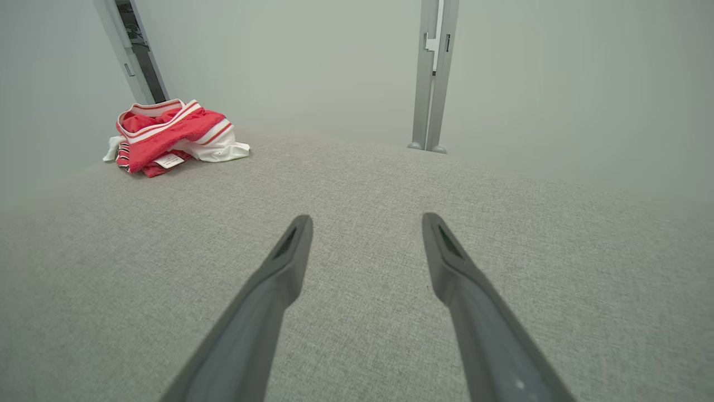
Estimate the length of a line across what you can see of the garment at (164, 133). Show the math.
True span ≈ 16.6 cm
Edges: (125, 139), (233, 125)
Span in the image = sqrt((233 - 125)^2 + (139 - 125)^2) = 109 px
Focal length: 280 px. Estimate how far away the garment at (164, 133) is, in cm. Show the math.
Depth = focal length * true span / span in the image = 280 * 16.6 / 109 = 42.6 cm
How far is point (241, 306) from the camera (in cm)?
6.8
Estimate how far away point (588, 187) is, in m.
0.322
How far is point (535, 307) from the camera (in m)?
0.191
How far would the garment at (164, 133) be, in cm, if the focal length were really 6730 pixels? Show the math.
Depth = focal length * true span / span in the image = 6730 * 16.6 / 109 = 1024.9 cm
